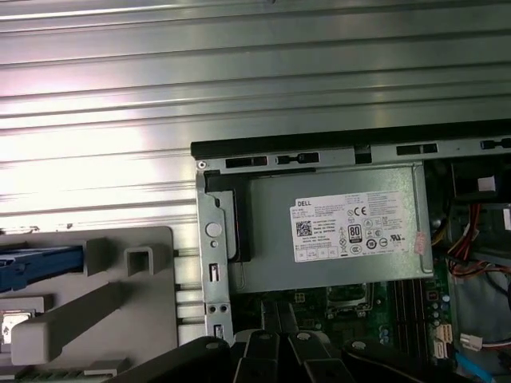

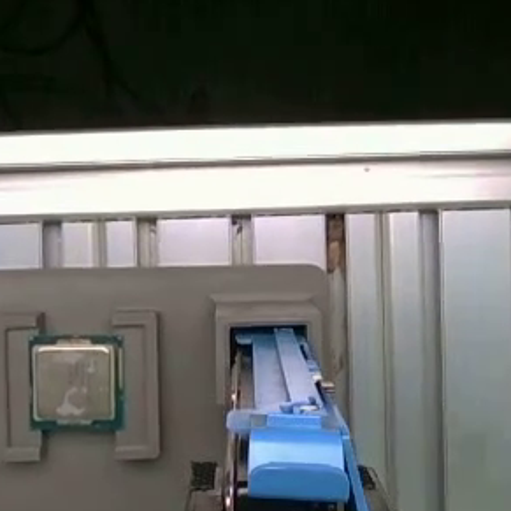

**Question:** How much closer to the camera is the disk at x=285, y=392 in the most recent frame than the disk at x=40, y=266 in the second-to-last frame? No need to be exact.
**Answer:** 92 millimeters

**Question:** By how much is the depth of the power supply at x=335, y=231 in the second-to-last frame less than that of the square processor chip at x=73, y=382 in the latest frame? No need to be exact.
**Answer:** 60 millimeters

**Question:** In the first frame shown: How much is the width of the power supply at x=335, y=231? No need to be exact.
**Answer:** 77 millimeters

